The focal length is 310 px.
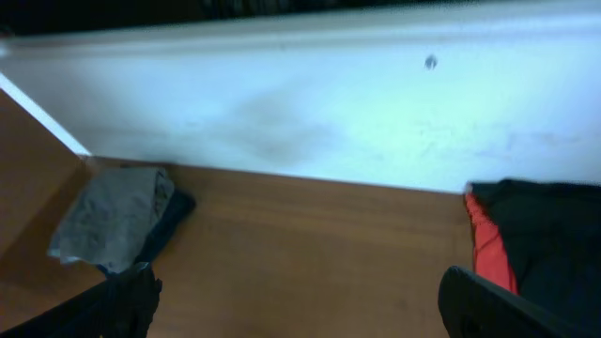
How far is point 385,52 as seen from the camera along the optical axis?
0.473 m

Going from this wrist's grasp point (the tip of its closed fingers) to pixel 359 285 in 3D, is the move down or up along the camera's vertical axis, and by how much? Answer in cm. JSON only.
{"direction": "down", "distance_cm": 19.8}

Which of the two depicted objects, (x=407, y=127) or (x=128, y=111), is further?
(x=128, y=111)

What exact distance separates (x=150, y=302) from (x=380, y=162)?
63.0 centimetres

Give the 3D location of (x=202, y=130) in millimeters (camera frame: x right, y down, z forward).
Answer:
(-241, -93, 768)

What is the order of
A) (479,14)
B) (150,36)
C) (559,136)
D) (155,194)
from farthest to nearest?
(155,194)
(150,36)
(559,136)
(479,14)

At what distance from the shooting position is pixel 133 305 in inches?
3.24

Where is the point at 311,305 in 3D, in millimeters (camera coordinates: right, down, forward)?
(26, 268, 592)

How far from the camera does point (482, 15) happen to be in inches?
16.39

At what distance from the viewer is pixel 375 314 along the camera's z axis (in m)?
0.561

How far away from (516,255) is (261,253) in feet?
1.647

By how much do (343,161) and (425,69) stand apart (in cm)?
28.7

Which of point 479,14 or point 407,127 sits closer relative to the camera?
point 479,14

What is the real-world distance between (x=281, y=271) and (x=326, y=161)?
0.885 ft

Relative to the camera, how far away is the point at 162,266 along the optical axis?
708mm

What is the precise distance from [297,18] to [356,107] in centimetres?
18.9

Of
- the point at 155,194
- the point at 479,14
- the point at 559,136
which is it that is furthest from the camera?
the point at 155,194

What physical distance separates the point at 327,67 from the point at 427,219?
15.41 inches

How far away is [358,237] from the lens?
66.4 cm

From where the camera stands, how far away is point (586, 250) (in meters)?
0.529

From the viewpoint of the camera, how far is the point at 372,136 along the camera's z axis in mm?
622

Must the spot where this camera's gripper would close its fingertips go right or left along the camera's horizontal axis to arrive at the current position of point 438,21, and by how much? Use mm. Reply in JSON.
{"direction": "right", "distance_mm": 201}

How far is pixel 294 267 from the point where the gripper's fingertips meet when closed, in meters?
0.580

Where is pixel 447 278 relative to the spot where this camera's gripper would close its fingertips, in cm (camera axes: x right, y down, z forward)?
(4.5, -0.1, -0.3)

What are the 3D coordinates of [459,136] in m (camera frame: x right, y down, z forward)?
(0.300, -0.058, 0.561)

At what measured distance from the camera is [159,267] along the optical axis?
708mm

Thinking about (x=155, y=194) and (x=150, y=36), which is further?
(x=155, y=194)
